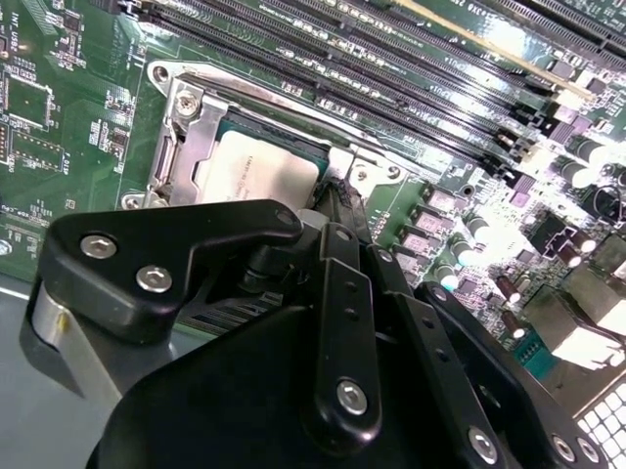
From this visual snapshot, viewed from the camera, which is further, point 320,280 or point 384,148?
point 384,148

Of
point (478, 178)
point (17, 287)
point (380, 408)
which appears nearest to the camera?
point (380, 408)

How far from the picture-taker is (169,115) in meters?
0.14

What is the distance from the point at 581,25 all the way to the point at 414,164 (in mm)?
67

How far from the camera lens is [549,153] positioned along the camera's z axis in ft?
0.44

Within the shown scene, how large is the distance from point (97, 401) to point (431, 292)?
0.09m

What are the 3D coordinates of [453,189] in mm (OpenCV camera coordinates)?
(58, -17, 160)

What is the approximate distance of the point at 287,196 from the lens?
6.10 inches

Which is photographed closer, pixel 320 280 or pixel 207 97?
pixel 320 280

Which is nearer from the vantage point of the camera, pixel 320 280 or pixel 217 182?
pixel 320 280

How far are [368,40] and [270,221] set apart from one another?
0.07 m

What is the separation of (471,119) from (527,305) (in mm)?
99

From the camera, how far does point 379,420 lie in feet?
0.20

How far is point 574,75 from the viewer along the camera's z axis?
5.36 inches

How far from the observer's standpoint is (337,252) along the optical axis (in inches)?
4.26

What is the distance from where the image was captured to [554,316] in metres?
0.17

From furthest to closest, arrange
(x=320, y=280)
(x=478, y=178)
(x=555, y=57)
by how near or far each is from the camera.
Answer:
(x=478, y=178)
(x=555, y=57)
(x=320, y=280)

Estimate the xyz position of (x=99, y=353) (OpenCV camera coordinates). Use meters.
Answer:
(-0.037, 0.021, 0.066)

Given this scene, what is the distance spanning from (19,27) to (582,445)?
0.21m

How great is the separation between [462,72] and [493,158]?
3.4 centimetres

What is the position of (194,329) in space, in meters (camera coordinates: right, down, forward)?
(-0.061, 0.051, 0.199)

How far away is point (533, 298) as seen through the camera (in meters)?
0.18

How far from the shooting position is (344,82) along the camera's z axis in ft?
0.46
